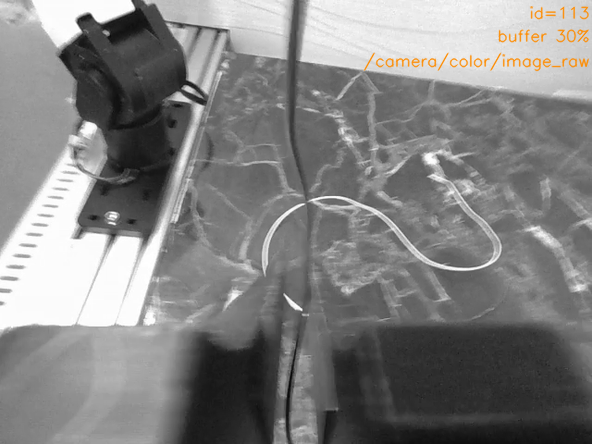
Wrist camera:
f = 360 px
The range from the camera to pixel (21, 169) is 37.0 centimetres.
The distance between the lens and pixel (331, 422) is 6.8 centimetres.
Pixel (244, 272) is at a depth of 33.2 centimetres.
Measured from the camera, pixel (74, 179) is 36.7 centimetres away.
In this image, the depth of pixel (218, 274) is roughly 32.8 centimetres.
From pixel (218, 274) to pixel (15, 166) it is 24.8 centimetres.
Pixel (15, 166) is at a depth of 37.1 centimetres.
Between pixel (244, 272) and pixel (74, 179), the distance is 20.3 centimetres.
